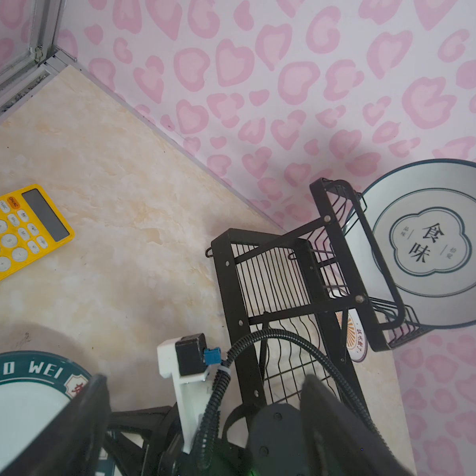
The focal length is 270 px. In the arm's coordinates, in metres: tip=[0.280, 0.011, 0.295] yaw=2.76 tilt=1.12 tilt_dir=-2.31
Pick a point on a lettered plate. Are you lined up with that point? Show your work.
Lettered plate: pixel (454, 220)
Going straight down, the gripper lands at: (47, 405)
Error right in the picture: about 0.351 m
Error up in the picture: about 0.178 m
Picture right, in the arm's axes = (cos(yaw), sin(yaw)) = (cos(2.76), sin(2.76)) = (-0.928, 0.372)
Picture up, in the arm's axes = (-sin(yaw), cos(yaw)) = (-0.372, -0.928)
Move = error right * picture right + error up * picture up = 0.351 * (-0.928, 0.372) + 0.178 * (-0.372, -0.928) = (-0.392, -0.035) m
Target = tip + move = (0.280, 0.011) + (-0.392, -0.035) = (-0.112, -0.024) m
Distance to move = sqrt((-0.392)^2 + (-0.035)^2) = 0.394 m
Lined up (within 0.02 m)? 0.394 >= 0.02, so no
